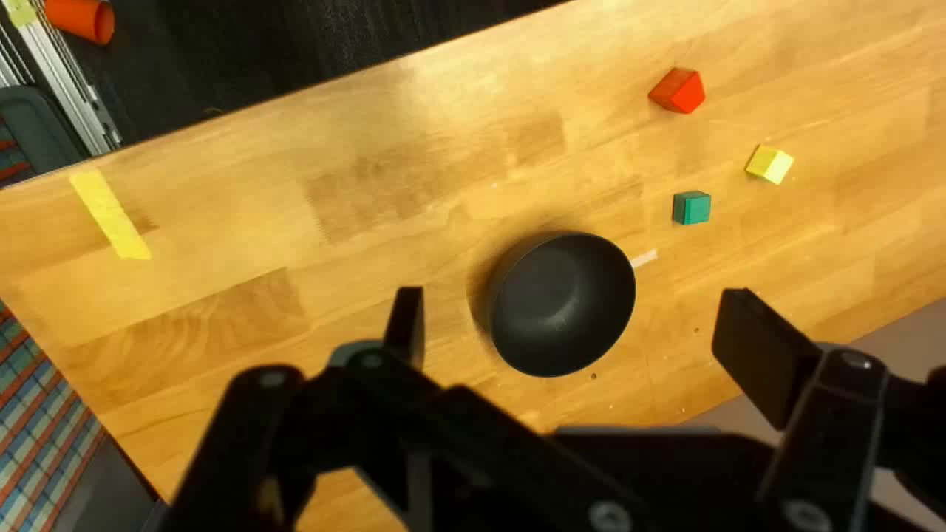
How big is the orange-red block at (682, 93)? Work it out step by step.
True size ≈ 4.9 cm
Edge pixels: (664, 76), (696, 107)
Apparent size = √((696 - 664)² + (107 - 76)²) = 45 px
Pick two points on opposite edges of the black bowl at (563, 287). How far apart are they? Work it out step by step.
True size ≈ 16.6 cm
Edge pixels: (560, 233), (560, 374)
Apparent size = 374 - 233 = 141 px
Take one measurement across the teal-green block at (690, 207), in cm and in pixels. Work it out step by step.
True size ≈ 4.3 cm
Edge pixels: (673, 207), (710, 207)
Apparent size = 710 - 673 = 37 px
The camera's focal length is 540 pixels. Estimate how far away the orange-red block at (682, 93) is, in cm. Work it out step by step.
Distance from the camera = focal length × true size / apparent size = 540 × 4.9 / 45 = 58.8 cm
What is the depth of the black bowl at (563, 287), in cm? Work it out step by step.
Distance from the camera = focal length × true size / apparent size = 540 × 16.6 / 141 = 63.6 cm
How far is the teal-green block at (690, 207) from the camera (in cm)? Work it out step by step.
Distance from the camera = focal length × true size / apparent size = 540 × 4.3 / 37 = 62.8 cm
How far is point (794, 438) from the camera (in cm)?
8.6
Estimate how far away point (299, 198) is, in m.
0.54
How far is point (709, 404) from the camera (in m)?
0.82
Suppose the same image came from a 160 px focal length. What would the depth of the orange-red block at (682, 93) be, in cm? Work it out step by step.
Distance from the camera = focal length × true size / apparent size = 160 × 4.9 / 45 = 17.4 cm
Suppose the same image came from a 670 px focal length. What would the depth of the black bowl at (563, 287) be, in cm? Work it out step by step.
Distance from the camera = focal length × true size / apparent size = 670 × 16.6 / 141 = 78.9 cm
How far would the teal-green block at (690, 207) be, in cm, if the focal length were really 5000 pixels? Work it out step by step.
Distance from the camera = focal length × true size / apparent size = 5000 × 4.3 / 37 = 581.1 cm
